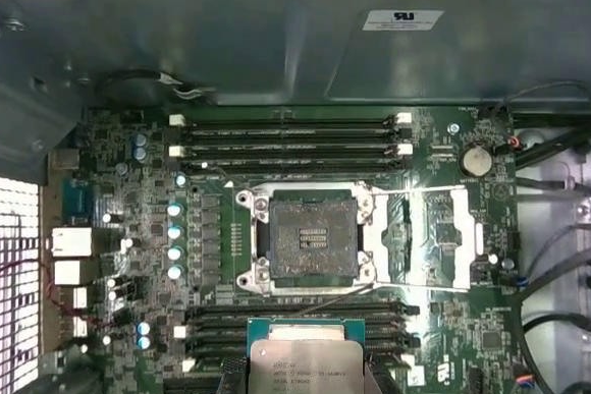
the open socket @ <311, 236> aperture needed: 7.1 centimetres
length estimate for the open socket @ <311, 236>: 14.0 centimetres
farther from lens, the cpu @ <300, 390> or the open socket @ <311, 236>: the open socket
